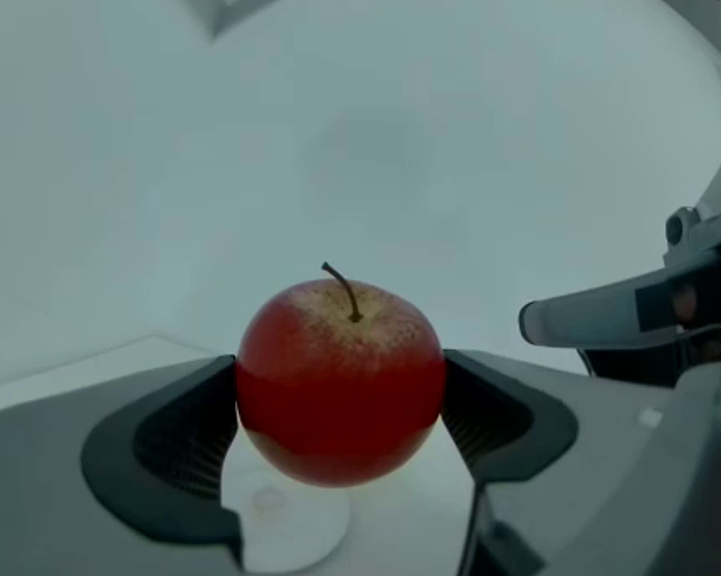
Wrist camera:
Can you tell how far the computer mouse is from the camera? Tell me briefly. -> The camera can't see the computer mouse from here.
The spot at (143, 183) closer than 200 millimeters to the lens? -> Nope.
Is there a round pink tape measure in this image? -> Nope.
Find the apple. Give the pixel, then the depth in millimeters. -> (340, 380), 60 millimeters
